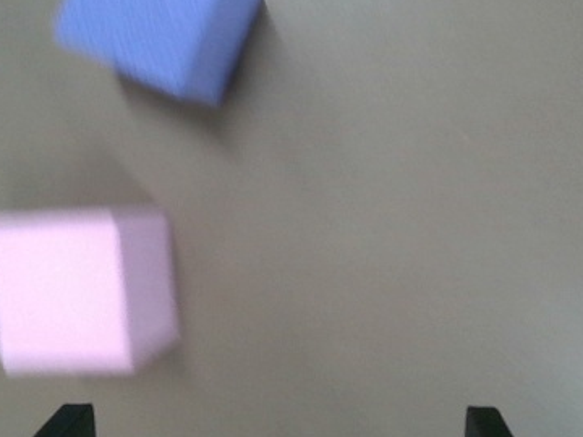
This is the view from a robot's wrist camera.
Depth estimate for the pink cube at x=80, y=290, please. 27.0 cm
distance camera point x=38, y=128 33.0 cm
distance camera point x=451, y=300 30.6 cm
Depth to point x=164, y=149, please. 32.1 cm
